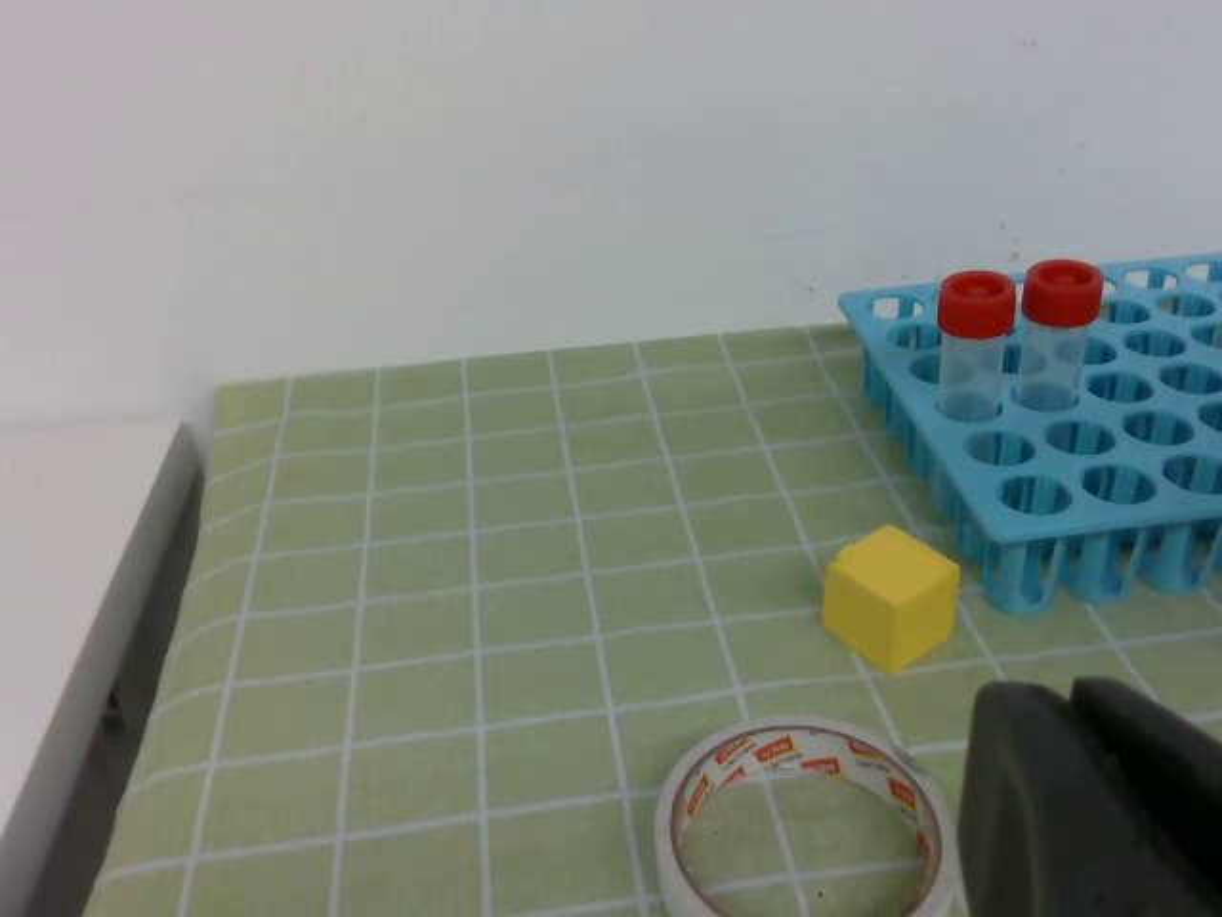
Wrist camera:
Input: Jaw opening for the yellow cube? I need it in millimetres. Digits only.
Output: 55
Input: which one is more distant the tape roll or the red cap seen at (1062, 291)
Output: red cap
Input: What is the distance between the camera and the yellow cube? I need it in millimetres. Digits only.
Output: 431
